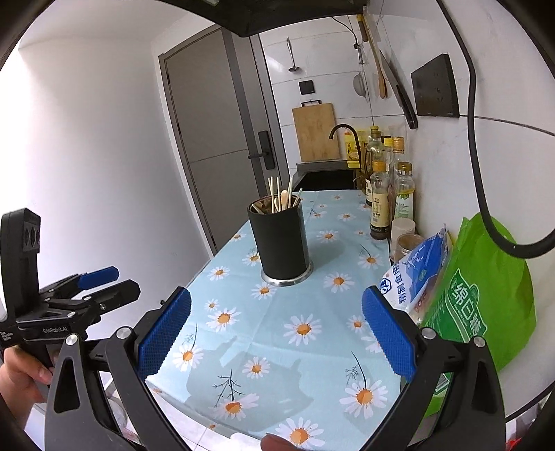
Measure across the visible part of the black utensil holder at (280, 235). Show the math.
True size ≈ 10.0 cm
Edge pixels: (256, 246), (306, 238)
Size in the image = sqrt((306 - 256)^2 + (246 - 238)^2) = 51 px
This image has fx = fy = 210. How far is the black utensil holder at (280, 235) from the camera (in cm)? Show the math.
Depth = focal length * true size / size in the image = 210 * 10.0 / 51 = 41.2 cm
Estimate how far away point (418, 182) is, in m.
0.40
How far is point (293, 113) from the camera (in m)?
1.20
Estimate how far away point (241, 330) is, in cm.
35.0
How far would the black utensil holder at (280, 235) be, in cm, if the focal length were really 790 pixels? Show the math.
Depth = focal length * true size / size in the image = 790 * 10.0 / 51 = 154.9 cm
